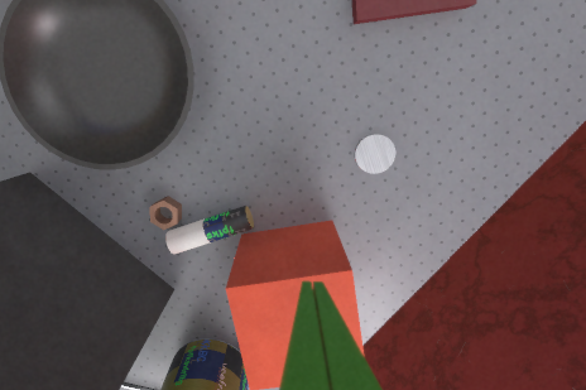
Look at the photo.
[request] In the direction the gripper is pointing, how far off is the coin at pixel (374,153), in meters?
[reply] 0.10 meters
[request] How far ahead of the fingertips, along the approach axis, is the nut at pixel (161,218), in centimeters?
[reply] 9 centimeters
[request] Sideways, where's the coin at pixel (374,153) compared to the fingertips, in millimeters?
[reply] Right: 43 millimeters
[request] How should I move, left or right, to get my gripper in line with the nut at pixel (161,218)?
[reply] Left
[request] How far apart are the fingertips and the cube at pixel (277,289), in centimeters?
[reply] 5 centimeters
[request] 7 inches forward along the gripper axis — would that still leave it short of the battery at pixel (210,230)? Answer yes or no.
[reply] No
